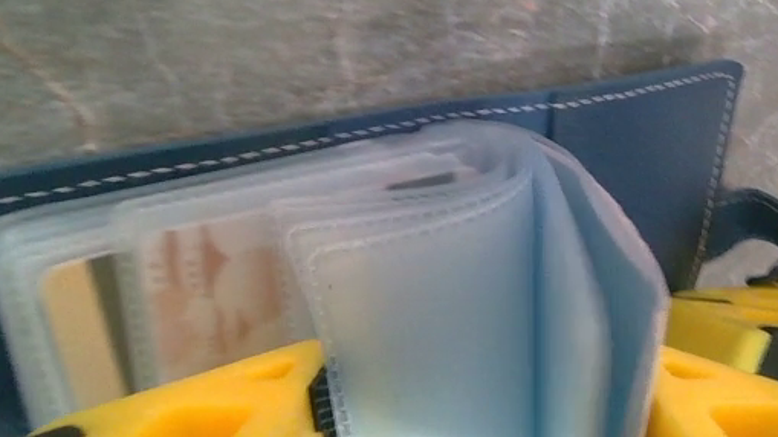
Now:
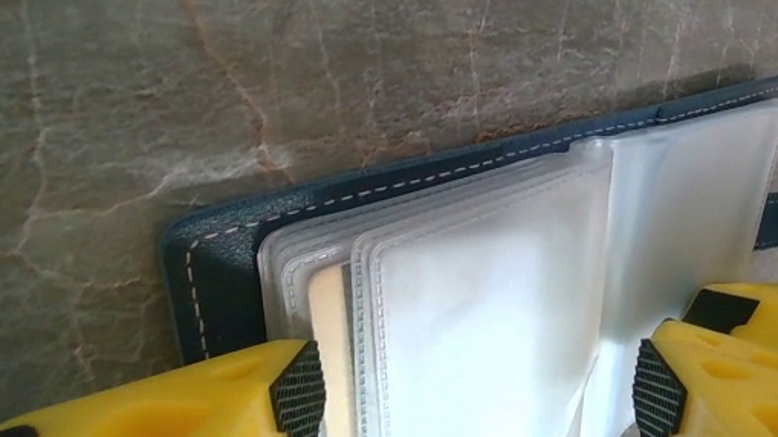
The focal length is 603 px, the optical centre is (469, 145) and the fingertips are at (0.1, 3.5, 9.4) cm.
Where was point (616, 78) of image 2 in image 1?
[531, 62]
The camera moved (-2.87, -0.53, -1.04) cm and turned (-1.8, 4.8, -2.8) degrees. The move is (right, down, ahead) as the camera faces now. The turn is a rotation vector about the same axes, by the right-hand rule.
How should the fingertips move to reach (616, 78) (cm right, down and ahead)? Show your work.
In image 1: (531, 62)
Lens distortion: small
Without the rotation = (531, 62) rotated by (1.8, -4.8, 2.8) degrees = (485, 45)
Parallax in x = 485 - 616 = -131 px
Pixels from centre = 485 - 469 = 16 px
Depth = (focal length * move right - pixels from centre * move ahead) / parallax = (603 * (-2.87) - 16 * (-1.04)) / (-131) = (-1730.61 - (-16.64)) / (-131) = -1713.97 / (-131) = 13.1 cm
Right of the camera = (x - centre x) * depth / focal length = (616 - 469) * 13.1 / 603 = 3.2 cm
Down from the camera = (y - centre y) * depth / focal length = (78 - 145) * 13.1 / 603 = -1.5 cm
Offset = (right, down, depth) - fingertips = (3.2, -1.5, 13.1) - (0.1, 3.5, 9.4) = (3.1, -5.0, 3.7) cm
Between the fingers? no
